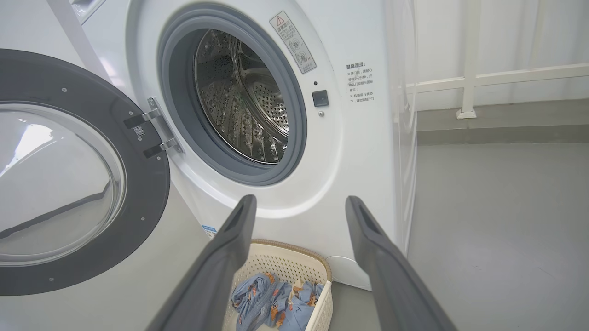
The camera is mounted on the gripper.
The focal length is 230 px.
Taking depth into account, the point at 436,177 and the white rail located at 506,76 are 0.534 m apart.
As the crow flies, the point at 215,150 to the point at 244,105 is 0.294 m.
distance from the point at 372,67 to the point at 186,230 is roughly 0.995 m
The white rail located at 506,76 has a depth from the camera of 0.882 m.
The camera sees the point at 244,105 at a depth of 0.789 m.
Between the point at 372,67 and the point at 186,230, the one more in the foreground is the point at 372,67.
